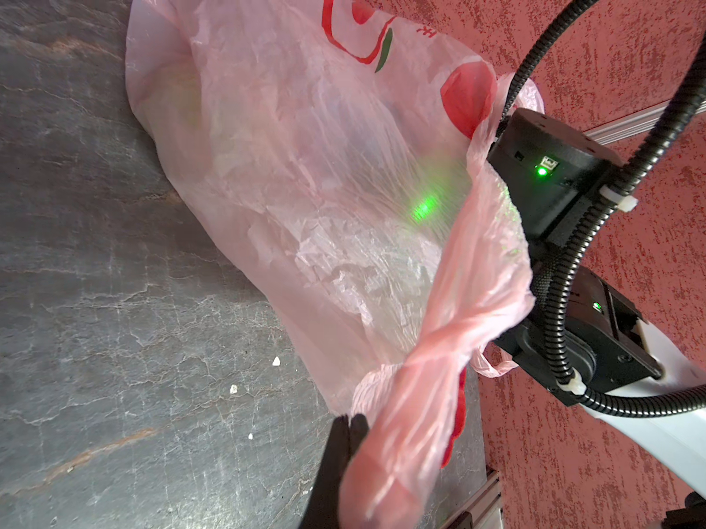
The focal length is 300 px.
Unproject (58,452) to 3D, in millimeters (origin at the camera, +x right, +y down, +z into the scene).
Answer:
(-174, 104, 174)

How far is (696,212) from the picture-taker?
613 millimetres

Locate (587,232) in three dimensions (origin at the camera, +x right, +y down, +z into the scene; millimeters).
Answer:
(130, -17, 166)

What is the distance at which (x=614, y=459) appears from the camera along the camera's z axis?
0.61 meters

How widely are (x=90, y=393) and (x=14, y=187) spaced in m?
0.13

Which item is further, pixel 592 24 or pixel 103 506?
pixel 592 24

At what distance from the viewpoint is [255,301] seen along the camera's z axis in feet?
0.96

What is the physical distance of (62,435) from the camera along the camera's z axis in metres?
0.18

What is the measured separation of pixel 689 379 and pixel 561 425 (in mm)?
611

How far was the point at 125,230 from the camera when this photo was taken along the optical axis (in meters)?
0.22

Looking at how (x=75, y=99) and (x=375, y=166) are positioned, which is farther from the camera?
(x=75, y=99)

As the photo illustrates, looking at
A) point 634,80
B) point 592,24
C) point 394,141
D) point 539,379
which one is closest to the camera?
point 394,141

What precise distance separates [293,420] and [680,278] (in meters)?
0.79

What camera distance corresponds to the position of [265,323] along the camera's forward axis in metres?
0.30

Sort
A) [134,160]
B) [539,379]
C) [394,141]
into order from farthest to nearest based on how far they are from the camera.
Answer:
[134,160], [539,379], [394,141]

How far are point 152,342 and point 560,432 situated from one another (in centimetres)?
81.9

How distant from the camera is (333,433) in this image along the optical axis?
0.280 ft

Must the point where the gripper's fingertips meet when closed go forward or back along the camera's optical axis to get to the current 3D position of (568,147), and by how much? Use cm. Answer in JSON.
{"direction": "forward", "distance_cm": 6.3}

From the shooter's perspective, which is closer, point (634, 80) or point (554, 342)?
point (554, 342)

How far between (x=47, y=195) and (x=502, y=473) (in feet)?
3.05

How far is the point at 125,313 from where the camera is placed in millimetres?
210

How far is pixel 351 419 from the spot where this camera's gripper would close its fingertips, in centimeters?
0.6

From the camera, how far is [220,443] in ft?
0.81

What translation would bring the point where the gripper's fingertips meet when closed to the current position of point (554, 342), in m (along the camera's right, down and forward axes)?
(0.122, -0.007, 0.084)

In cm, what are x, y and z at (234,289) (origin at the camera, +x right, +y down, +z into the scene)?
(-11.0, 2.2, 27.6)

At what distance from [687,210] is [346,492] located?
35.46 inches

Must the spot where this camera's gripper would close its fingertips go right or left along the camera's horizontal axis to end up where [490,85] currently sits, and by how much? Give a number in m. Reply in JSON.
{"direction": "right", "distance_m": 0.084}
